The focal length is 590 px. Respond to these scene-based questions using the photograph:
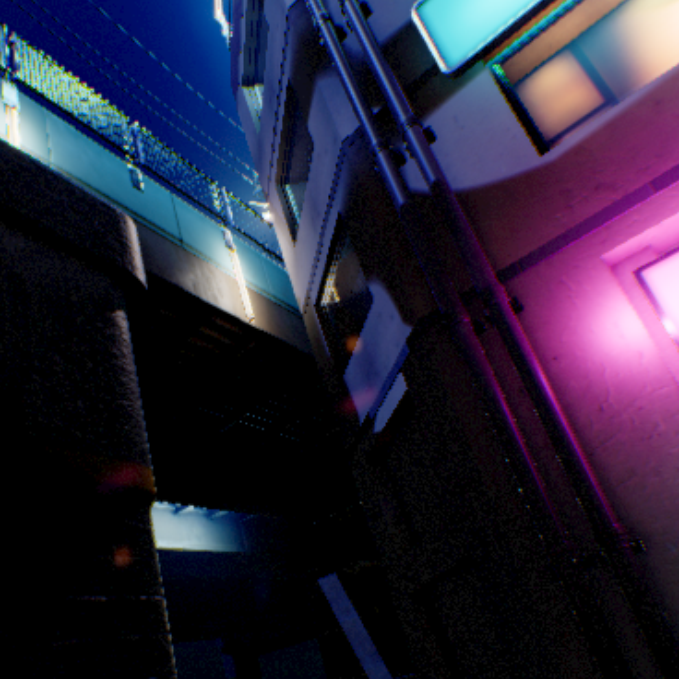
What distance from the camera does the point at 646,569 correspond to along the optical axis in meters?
5.09

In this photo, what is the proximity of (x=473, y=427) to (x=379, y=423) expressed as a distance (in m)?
2.34

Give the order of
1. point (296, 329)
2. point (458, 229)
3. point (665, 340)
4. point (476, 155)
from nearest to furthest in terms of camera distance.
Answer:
point (665, 340)
point (458, 229)
point (476, 155)
point (296, 329)

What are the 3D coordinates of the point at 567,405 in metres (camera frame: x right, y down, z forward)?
(2.09, 0.67, 5.89)

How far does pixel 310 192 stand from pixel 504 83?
321 centimetres

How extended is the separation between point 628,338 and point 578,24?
4.06 meters

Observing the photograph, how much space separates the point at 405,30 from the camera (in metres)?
8.60

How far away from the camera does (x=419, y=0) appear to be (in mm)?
8451

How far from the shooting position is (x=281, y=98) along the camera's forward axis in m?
11.0

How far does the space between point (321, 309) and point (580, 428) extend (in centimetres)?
574

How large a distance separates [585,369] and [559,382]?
0.24 meters

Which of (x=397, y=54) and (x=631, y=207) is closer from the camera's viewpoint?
(x=631, y=207)

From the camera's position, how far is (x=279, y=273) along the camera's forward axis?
14775 millimetres

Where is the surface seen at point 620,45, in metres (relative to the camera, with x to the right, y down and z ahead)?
(2.97, -3.10, 7.62)

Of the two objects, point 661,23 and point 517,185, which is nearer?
point 517,185

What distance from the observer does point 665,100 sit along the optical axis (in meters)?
6.45

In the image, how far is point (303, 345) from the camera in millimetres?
13858

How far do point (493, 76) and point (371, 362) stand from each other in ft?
11.9

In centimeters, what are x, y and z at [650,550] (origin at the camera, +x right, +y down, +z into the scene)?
(256, 180, 513)

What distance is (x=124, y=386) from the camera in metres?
6.87

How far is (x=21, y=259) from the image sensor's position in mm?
6537

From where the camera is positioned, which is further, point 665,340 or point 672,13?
point 672,13

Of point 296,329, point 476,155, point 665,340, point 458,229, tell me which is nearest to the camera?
point 665,340
